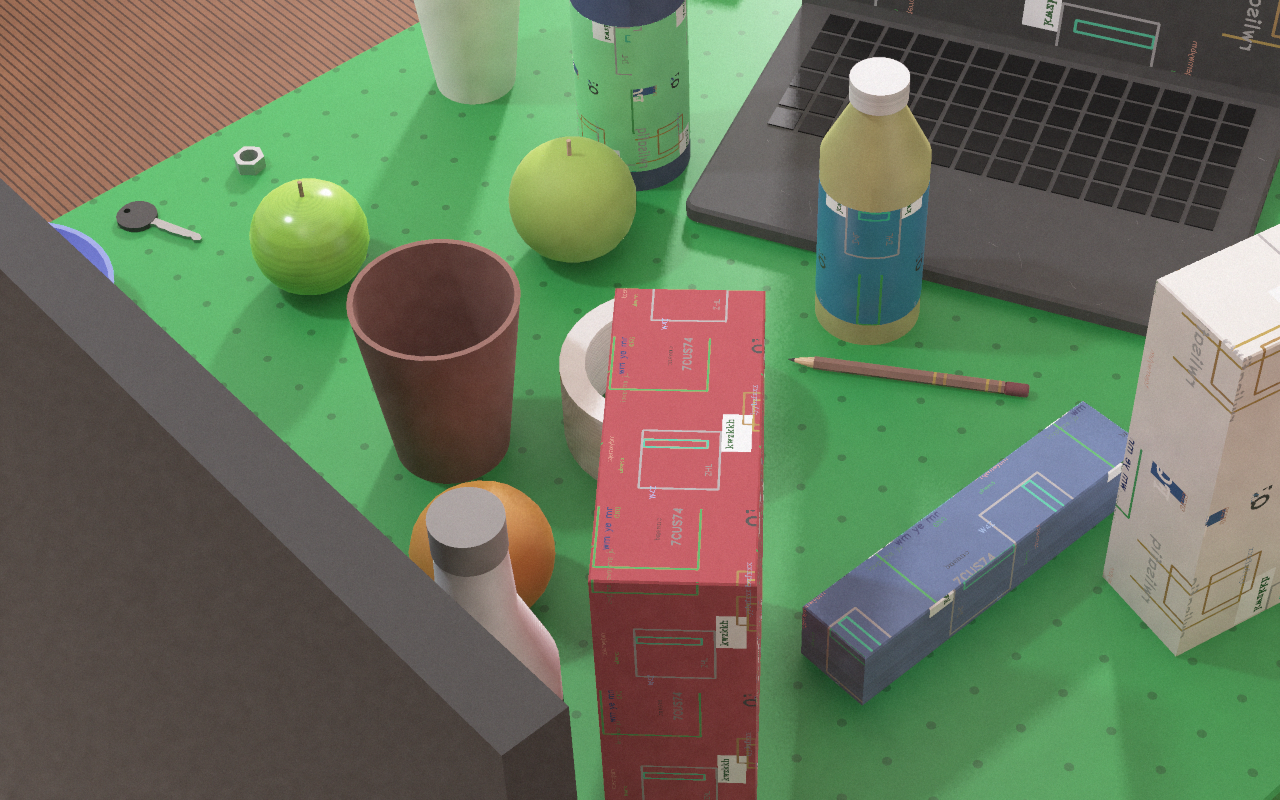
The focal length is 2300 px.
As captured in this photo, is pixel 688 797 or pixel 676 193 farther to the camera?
pixel 676 193

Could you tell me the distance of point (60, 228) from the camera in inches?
50.29

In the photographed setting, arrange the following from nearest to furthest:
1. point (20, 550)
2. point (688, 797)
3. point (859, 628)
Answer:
point (20, 550), point (688, 797), point (859, 628)

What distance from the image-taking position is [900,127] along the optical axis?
3.770 ft

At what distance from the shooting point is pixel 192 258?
1303mm

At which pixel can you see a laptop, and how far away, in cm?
[1030,139], 133.1 cm

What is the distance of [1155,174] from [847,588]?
0.371m

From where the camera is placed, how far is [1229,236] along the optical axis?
1.271m

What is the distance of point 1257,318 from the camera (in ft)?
3.147

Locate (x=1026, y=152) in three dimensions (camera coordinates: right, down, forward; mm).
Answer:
(223, -143, 1323)

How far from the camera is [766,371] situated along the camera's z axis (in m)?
1.228

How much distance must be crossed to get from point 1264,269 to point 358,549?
0.542 m

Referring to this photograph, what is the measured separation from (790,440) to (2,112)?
5.476ft

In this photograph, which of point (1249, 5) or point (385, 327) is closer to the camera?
point (385, 327)

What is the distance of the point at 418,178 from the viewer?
4.410 feet

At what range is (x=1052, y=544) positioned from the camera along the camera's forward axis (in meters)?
1.123

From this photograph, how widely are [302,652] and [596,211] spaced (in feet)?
2.199

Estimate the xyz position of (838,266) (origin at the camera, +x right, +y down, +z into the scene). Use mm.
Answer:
(104, -70, 1206)
